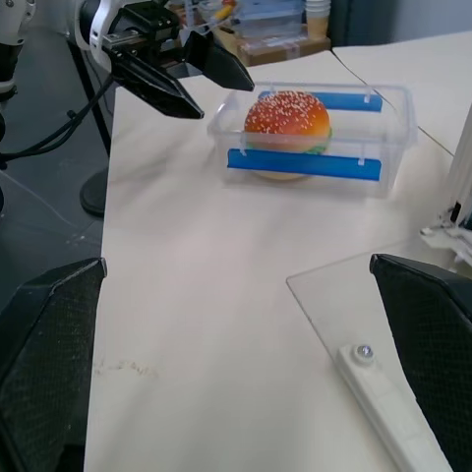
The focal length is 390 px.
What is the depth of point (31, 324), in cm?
6.4
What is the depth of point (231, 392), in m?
0.252
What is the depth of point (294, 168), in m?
0.372
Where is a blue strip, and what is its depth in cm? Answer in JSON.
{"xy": [298, 162], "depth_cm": 36.8}
